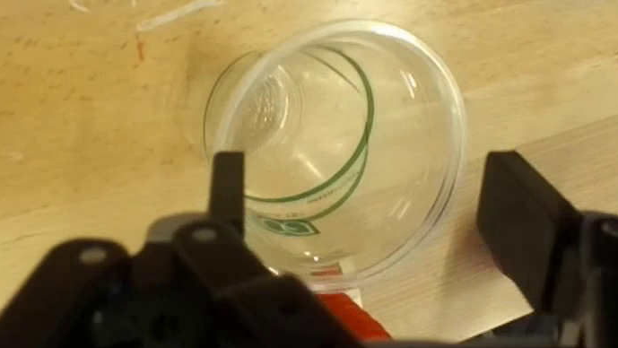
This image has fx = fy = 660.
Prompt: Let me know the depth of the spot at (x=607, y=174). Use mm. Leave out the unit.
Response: 431

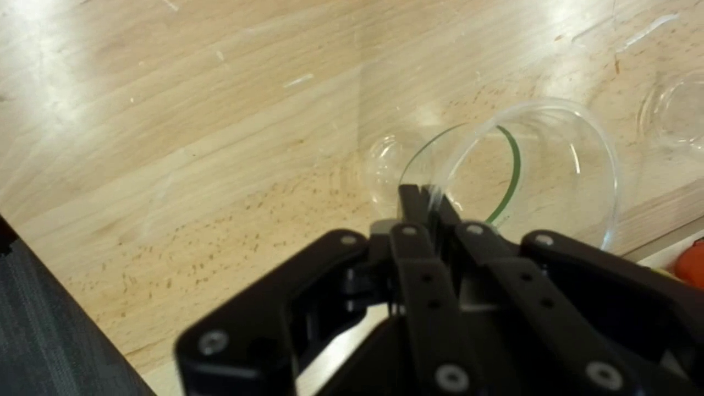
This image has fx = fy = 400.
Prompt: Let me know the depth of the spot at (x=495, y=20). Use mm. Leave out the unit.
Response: 236

